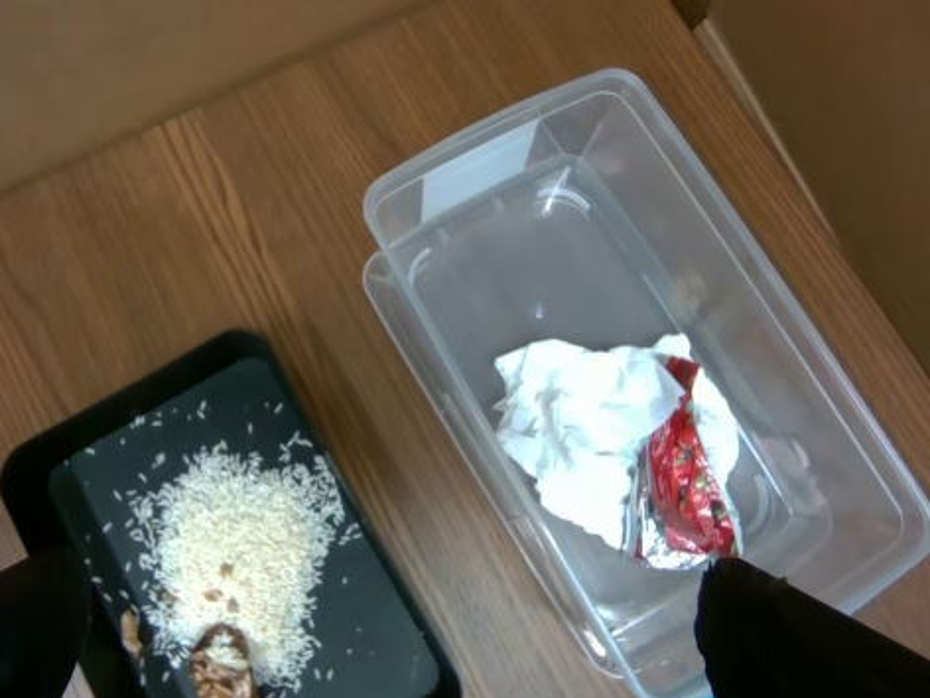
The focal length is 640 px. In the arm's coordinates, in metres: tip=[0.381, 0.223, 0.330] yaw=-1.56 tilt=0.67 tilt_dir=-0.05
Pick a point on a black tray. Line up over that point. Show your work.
Black tray: at (363, 590)
Going straight down, the gripper lands at: (367, 514)
Gap right in the image: about -0.002 m
Gap up in the image: about -0.048 m
Image right, in the arm's axes = (cos(yaw), sin(yaw)) = (cos(-1.56), sin(-1.56)) = (0.011, -1.000)
Image up, in the arm's axes = (-sin(yaw), cos(yaw)) = (1.000, 0.011)
Move = gap right * image right + gap up * image up = -0.002 * (0.011, -1.000) + (-0.048) * (1.000, 0.011) = (-0.048, 0.001) m
New position = tip + move = (0.381, 0.223) + (-0.048, 0.001) = (0.333, 0.224) m
Length of the move = sqrt((-0.048)^2 + 0.001^2) = 0.048 m
Lined up to begin with (within 0.02 m)? 0.048 >= 0.02, so no
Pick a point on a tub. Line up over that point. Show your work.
Tub: at (554, 277)
Going straight down, the gripper lands at: (367, 514)
Gap right in the image: about 0.130 m
Gap up in the image: about 0.168 m
Image right, in the arm's axes = (cos(yaw), sin(yaw)) = (cos(-1.56), sin(-1.56)) = (0.011, -1.000)
Image up, in the arm's axes = (-sin(yaw), cos(yaw)) = (1.000, 0.011)
Move = gap right * image right + gap up * image up = 0.130 * (0.011, -1.000) + 0.168 * (1.000, 0.011) = (0.169, -0.128) m
New position = tip + move = (0.381, 0.223) + (0.169, -0.128) = (0.550, 0.095) m
Length of the move = sqrt(0.169^2 + (-0.128)^2) = 0.212 m
Lined up to begin with (within 0.02 m)? 0.212 >= 0.02, so no
